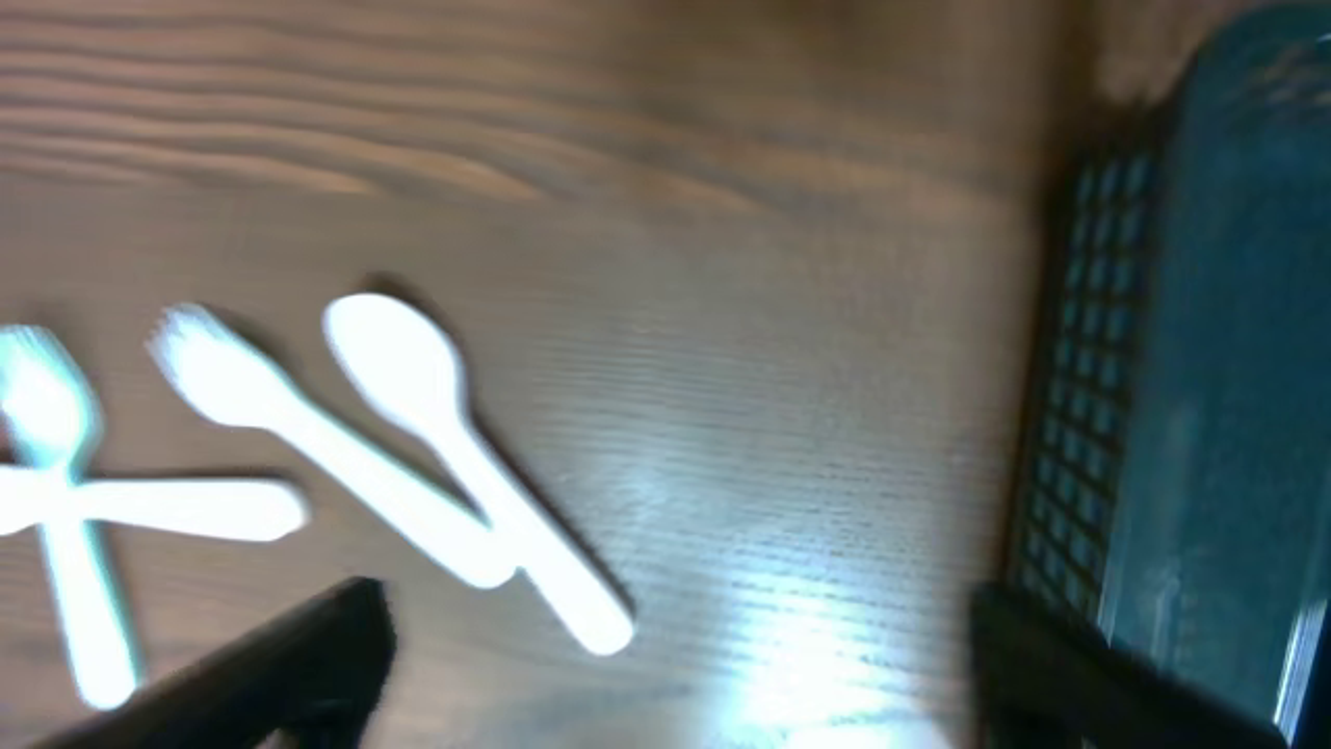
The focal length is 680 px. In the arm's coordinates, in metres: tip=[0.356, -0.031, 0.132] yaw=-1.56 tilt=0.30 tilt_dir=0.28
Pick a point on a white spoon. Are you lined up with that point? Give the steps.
White spoon: at (400, 360)
Going straight down, the gripper lands at: (702, 399)
Error right in the image ~ -0.110 m
Error up in the image ~ 0.012 m
Image right, in the arm's axes = (cos(yaw), sin(yaw)) = (cos(-1.56), sin(-1.56)) = (0.011, -1.000)
Image up, in the arm's axes = (-sin(yaw), cos(yaw)) = (1.000, 0.011)
Move = error right * image right + error up * image up = -0.110 * (0.011, -1.000) + 0.012 * (1.000, 0.011) = (0.011, 0.110) m
New position = tip + move = (0.356, -0.031) + (0.011, 0.110) = (0.367, 0.079) m
Distance to move = sqrt(0.011**2 + 0.110**2) = 0.111 m
Lined up (within 0.02 m)? 0.111 >= 0.02, so no
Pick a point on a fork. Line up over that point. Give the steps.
Fork: at (229, 381)
Going straight down, the gripper lands at: (702, 399)
Error right in the image ~ -0.179 m
Error up in the image ~ 0.003 m
Image right, in the arm's axes = (cos(yaw), sin(yaw)) = (cos(-1.56), sin(-1.56)) = (0.011, -1.000)
Image up, in the arm's axes = (-sin(yaw), cos(yaw)) = (1.000, 0.011)
Move = error right * image right + error up * image up = -0.179 * (0.011, -1.000) + 0.003 * (1.000, 0.011) = (0.001, 0.179) m
New position = tip + move = (0.356, -0.031) + (0.001, 0.179) = (0.357, 0.148) m
Distance to move = sqrt(0.001**2 + 0.179**2) = 0.179 m
Lined up before moving (within 0.02 m)? 0.179 >= 0.02, so no
